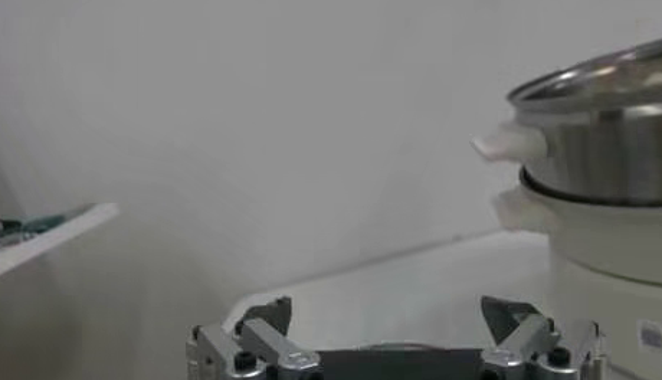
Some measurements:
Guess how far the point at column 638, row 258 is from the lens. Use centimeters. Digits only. 29.6
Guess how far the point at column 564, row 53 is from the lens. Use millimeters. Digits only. 622
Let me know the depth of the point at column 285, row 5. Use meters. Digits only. 0.658
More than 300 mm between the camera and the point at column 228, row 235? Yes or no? yes
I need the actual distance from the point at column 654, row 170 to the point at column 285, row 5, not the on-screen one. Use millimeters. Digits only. 525
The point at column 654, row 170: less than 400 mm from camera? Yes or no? yes
